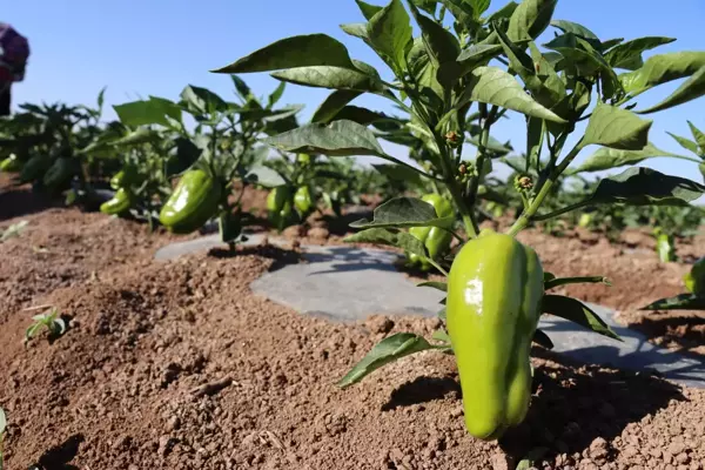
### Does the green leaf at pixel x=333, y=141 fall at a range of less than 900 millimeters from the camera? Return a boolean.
true

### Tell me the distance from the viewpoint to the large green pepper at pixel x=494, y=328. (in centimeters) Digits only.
53.7

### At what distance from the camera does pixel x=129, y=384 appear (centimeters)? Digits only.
72.4

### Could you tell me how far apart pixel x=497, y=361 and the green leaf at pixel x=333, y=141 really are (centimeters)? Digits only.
19.1

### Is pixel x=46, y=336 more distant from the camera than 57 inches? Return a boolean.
false

